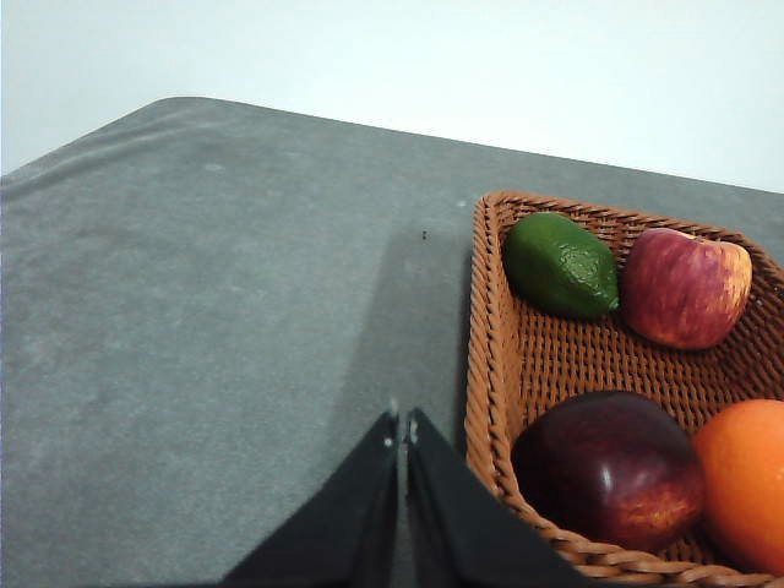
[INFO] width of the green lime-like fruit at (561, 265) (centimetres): 5.8
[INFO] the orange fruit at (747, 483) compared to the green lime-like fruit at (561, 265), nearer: orange fruit
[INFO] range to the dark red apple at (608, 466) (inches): 7.6
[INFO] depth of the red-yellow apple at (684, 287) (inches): 12.6
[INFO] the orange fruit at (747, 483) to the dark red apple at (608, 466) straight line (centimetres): 5.6
